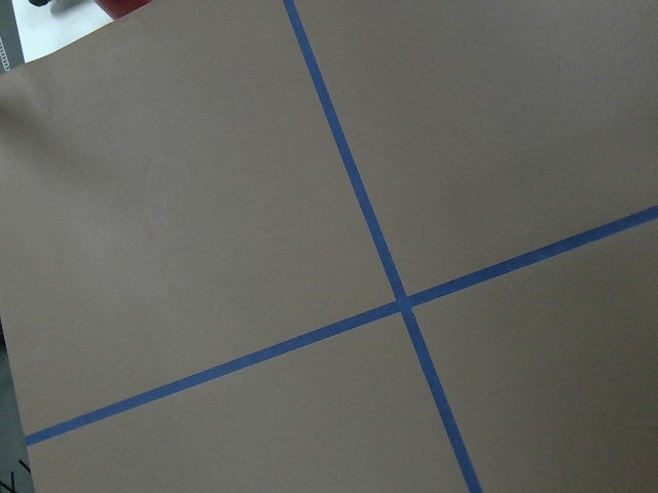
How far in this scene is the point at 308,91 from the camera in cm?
46.5

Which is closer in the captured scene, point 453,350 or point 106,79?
point 453,350

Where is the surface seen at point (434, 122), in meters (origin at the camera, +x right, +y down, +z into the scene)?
(0.095, -0.115, 0.434)

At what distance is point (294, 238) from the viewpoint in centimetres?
44.4

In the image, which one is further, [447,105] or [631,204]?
[447,105]

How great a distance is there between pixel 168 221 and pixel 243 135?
113 millimetres

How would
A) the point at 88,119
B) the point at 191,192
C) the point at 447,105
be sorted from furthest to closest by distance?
the point at 88,119, the point at 191,192, the point at 447,105

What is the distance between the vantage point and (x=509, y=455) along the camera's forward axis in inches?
14.94

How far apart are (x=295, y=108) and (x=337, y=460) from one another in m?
0.33

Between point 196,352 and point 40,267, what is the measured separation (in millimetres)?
200

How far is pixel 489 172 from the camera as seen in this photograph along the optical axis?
0.42 meters

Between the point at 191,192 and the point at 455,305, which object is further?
the point at 191,192

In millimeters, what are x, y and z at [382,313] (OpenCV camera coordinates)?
(47, 56, 417)

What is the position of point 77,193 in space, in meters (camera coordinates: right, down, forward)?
(-0.264, -0.059, 0.502)

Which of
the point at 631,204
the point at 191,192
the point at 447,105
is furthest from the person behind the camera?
the point at 191,192

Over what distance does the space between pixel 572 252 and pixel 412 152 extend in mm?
159

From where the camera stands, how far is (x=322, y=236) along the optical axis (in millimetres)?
439

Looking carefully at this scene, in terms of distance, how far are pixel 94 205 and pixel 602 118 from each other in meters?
0.49

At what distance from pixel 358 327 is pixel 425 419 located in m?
0.09

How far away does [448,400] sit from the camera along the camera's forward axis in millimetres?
395

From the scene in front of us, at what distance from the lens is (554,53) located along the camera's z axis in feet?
1.38

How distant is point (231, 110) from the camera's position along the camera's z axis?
0.48m

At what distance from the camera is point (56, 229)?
1.642 ft
